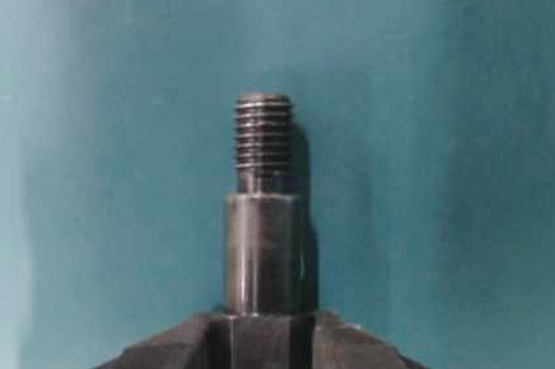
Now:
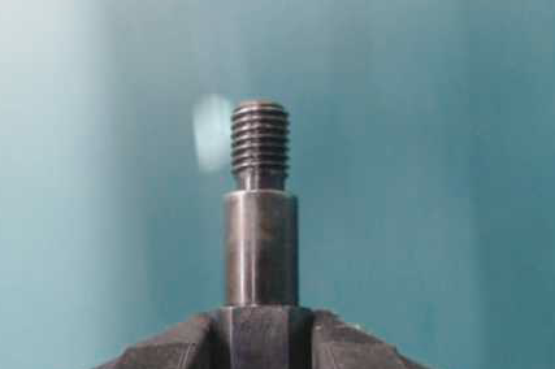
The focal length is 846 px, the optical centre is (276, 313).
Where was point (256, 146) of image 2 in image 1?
moved
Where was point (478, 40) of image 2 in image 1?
out of view
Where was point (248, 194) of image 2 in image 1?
moved
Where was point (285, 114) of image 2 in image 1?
moved
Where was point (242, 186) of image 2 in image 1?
moved
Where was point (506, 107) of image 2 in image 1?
out of view
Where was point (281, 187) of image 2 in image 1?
moved
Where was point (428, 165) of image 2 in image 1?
out of view
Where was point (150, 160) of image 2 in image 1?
out of view
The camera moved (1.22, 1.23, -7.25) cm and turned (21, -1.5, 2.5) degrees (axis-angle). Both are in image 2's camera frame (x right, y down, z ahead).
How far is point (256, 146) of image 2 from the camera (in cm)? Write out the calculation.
In image 1: it moved, so can't triangulate
Estimated depth ≈ 15.1 cm
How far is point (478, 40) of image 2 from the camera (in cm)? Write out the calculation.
In image 1: out of view, so can't triangulate
Estimated depth ≈ 24.2 cm
